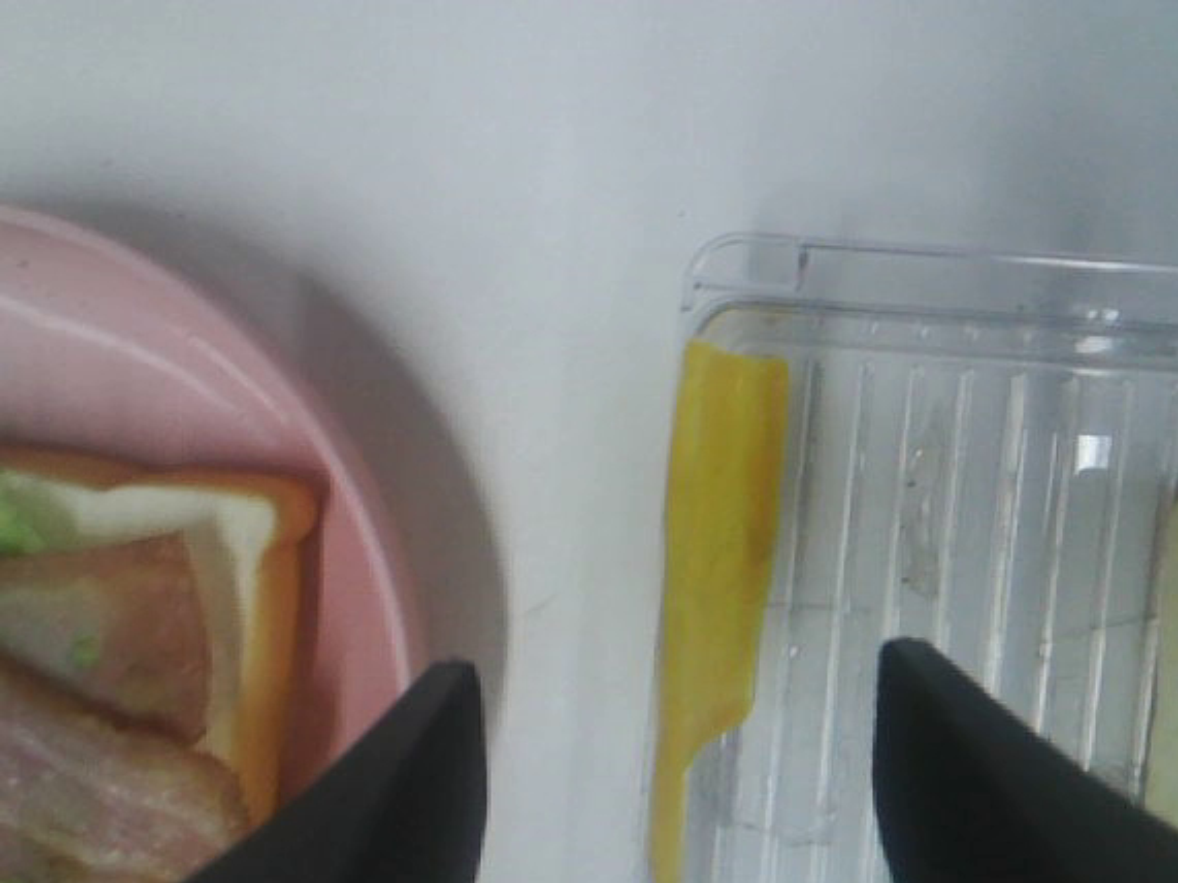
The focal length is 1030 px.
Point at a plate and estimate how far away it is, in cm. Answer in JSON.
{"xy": [120, 366], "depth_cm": 23.5}
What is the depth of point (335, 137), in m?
0.234
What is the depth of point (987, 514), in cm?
23.0
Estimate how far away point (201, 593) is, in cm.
21.1
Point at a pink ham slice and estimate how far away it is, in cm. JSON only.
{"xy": [108, 619], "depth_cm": 20.9}
